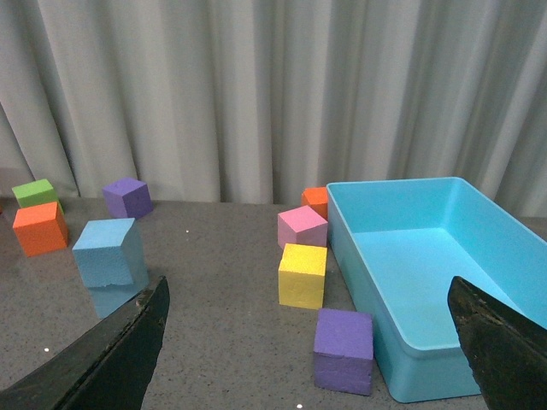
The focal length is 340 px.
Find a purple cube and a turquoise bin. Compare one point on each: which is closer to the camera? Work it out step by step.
Purple cube: pixel (343, 348), depth ≈ 33.5 cm
Turquoise bin: pixel (403, 235), depth ≈ 60.3 cm
Depths: 33.5 < 60.3
Closer to the camera: purple cube
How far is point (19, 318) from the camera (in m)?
0.446
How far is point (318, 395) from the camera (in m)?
0.354
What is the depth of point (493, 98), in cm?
62.3
